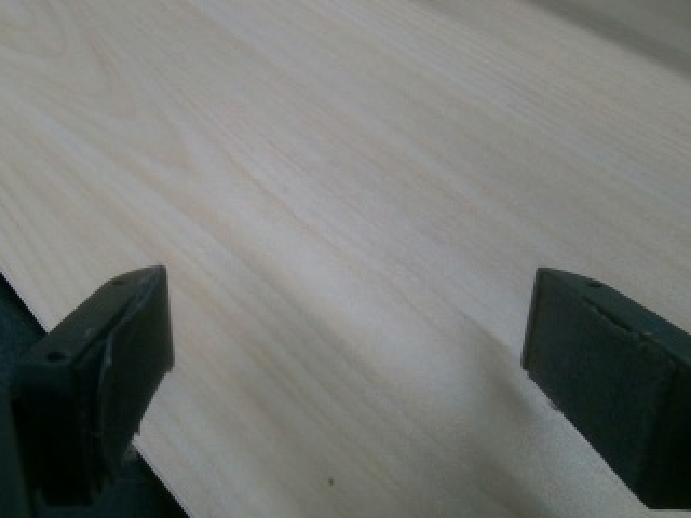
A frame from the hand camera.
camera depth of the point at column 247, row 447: 4.4 inches.
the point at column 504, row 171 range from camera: 5.5 inches.
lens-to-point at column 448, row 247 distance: 5.2 inches.
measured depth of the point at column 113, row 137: 6.0 inches.
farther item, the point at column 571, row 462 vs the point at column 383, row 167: The point at column 383, row 167.
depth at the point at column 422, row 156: 5.6 inches.
